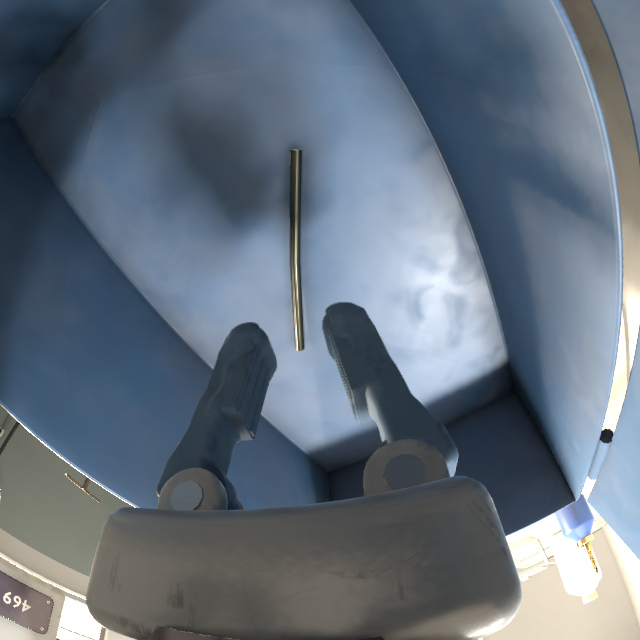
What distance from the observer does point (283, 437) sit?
26.0cm

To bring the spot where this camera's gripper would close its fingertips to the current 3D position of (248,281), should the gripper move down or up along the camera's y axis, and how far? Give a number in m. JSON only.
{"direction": "up", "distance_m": 0.029}

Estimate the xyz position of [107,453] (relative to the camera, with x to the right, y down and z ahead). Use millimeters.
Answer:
(-95, 60, 115)

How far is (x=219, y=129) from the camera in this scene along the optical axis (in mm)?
138

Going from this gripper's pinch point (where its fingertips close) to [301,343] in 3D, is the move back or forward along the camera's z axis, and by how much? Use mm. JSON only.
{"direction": "forward", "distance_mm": 80}

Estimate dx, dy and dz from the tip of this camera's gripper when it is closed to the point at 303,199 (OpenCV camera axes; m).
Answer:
(-0.001, -0.070, 0.038)

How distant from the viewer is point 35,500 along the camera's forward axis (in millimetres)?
1748

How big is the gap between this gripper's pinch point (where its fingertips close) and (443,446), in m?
0.071

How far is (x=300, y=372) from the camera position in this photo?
22.4 cm

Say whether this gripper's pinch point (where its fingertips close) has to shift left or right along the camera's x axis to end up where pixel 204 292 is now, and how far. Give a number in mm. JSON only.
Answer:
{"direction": "left", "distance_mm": 62}

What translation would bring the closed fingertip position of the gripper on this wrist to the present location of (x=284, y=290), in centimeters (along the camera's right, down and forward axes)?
(-1.3, -2.4, 6.7)

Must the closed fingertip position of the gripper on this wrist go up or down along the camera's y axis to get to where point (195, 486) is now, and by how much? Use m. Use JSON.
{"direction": "down", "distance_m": 0.032}

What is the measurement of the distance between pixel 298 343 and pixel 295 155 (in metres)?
0.111

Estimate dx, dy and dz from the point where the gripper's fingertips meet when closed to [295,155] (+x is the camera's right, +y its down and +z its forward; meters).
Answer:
(-0.004, -0.086, 0.020)

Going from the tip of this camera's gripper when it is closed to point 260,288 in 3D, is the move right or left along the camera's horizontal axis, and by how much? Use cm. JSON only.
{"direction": "left", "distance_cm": 2.7}

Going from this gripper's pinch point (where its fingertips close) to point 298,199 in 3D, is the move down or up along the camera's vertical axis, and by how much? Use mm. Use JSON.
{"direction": "up", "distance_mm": 67}

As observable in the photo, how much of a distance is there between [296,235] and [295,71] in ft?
0.282

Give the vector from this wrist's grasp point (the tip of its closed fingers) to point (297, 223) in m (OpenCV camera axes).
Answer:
(-0.003, -0.056, 0.039)

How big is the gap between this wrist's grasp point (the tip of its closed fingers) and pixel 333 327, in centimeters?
2.1
